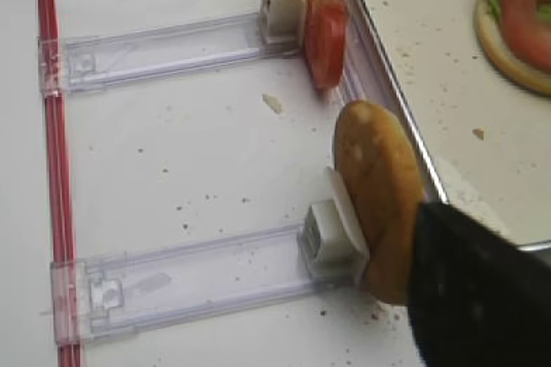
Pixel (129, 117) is 0 centimeters above the tabletop.
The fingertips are 21 centimeters off the tabletop.
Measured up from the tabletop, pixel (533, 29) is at 3 centimeters.
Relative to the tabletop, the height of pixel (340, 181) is 5 centimeters.
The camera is 33 centimeters above the tabletop.
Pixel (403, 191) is 9 centimeters above the tabletop.
